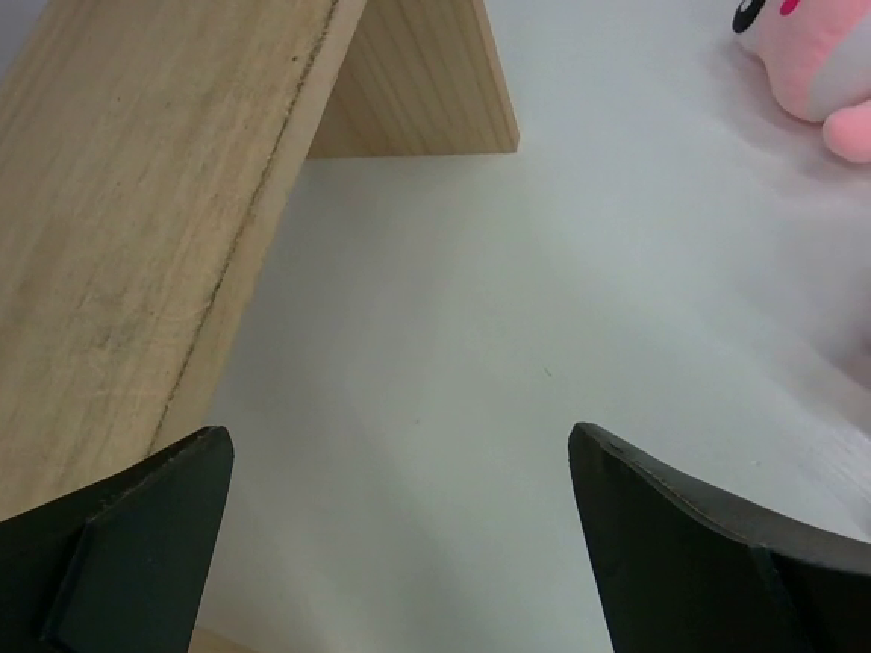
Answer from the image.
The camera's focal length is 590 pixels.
Operator: How far in front of the end effector tip, along its axis, is the pink leg? Measure in mm. Leave out the unit.
Robot: 217
Operator: What's the lateral misalignment of the pink plush animal relative to the jaws? Measure in mm.
Robot: 223 to the right
Operator: How far must you still advance to be level with the pink plush animal? Measure in mm. Leave out the unit.
Robot: 257
Operator: what's the side-to-side gap from the fingers to the pink leg
Measure in mm.
Robot: 238 to the right
